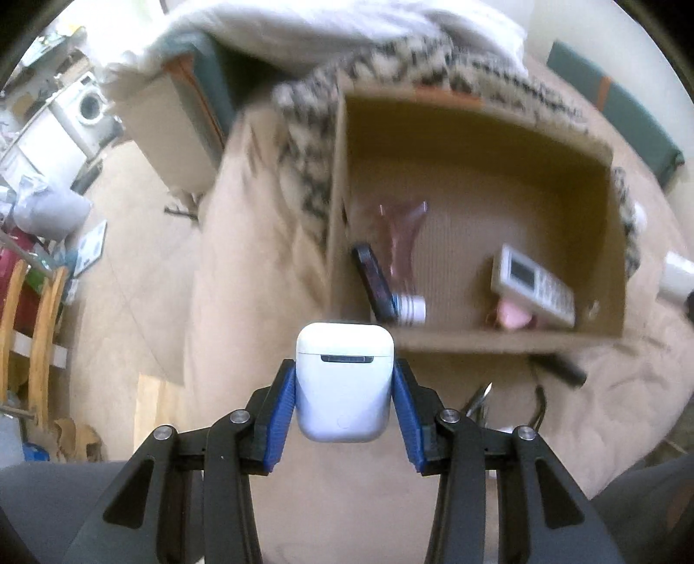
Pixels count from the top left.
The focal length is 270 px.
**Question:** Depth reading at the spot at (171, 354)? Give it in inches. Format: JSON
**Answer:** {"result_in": 28.6}

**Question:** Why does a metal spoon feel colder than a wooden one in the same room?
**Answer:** Metal conducts heat away from your hand faster than wood does.

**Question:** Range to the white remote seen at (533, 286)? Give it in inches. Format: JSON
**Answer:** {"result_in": 8.7}

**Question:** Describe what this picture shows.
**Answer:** A gripper with blue pads holds a white earbud case in front of an open cardboard box containing a remote and a few other small items, on a bed with a beige cover.

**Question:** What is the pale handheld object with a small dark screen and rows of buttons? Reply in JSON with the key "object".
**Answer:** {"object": "remote control"}

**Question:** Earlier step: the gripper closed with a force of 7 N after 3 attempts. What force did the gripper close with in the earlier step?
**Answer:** 7 N

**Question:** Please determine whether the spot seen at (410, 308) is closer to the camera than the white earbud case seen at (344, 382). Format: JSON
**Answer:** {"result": false}

